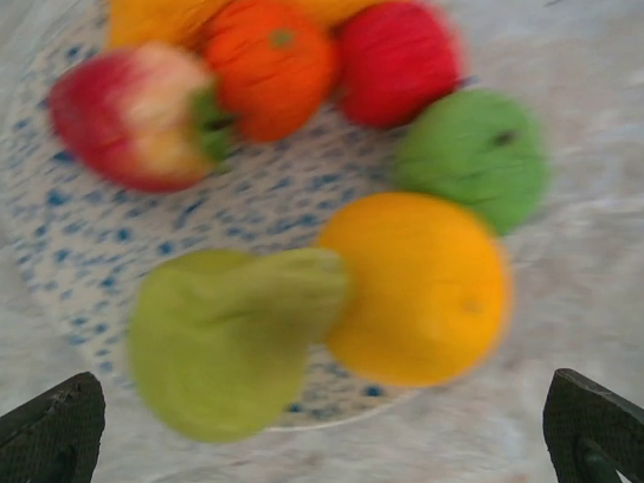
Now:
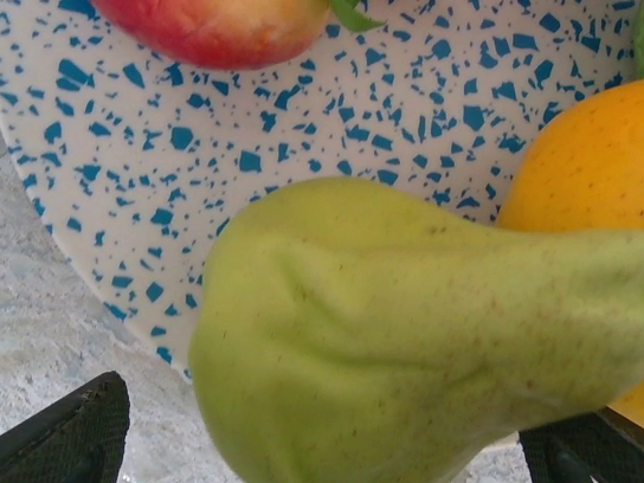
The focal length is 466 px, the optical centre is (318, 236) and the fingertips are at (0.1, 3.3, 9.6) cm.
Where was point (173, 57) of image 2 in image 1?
[121, 187]
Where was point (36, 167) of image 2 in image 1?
[28, 251]
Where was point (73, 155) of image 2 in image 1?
[53, 244]
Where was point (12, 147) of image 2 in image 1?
[13, 240]
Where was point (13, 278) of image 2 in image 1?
[0, 327]
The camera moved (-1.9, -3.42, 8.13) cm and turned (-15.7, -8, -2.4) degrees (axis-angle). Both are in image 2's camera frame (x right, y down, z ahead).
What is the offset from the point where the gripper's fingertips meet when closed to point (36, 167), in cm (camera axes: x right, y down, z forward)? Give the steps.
Same point in image 1: (28, 251)
Lens distortion: small
Corrected for the turn = (28, 251) rotated by (15.7, 8, 2.4) degrees = (107, 114)
Parallax in x = 107 − 36 = 71 px
Pixels from centre = 107 − 318 = -211 px
Depth = (focal length × move right − pixels from centre × move ahead) ÷ parallax = (466 × (-1.9) − (-211) × 8.13) ÷ 71 = (-885.4 − (-1715.43)) ÷ 71 = 830.03 ÷ 71 = 11.7 cm
Right of the camera = (x − centre x) × depth ÷ focal length = (36 − 318) × 11.7 ÷ 466 = -7.1 cm
Down from the camera = (y − centre y) × depth ÷ focal length = (167 − 236) × 11.7 ÷ 466 = -1.7 cm
Offset = (right, down, depth) − fingertips = (-7.1, -1.7, 11.7) − (0.1, 3.3, 9.6) = (-7.2, -5.0, 2.1) cm
Between the fingers? no
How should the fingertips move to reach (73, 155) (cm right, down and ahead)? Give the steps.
Same point in image 1: (53, 244)
Lens distortion: small
Corrected for the turn = (53, 244) rotated by (15.7, 8, 2.4) degrees = (128, 108)
Parallax in x = 128 − 73 = 55 px
Pixels from centre = 128 − 318 = -190 px
Depth = (focal length × move right − pixels from centre × move ahead) ÷ parallax = (466 × (-1.9) − (-190) × 8.13) ÷ 55 = (-885.4 − (-1544.7)) ÷ 55 = 659.3 ÷ 55 = 12.0 cm
Right of the camera = (x − centre x) × depth ÷ focal length = (73 − 318) × 12.0 ÷ 466 = -6.3 cm
Down from the camera = (y − centre y) × depth ÷ focal length = (155 − 236) × 12.0 ÷ 466 = -2.1 cm
Offset = (right, down, depth) − fingertips = (-6.3, -2.1, 12.0) − (0.1, 3.3, 9.6) = (-6.4, -5.4, 2.4) cm
Between the fingers? no
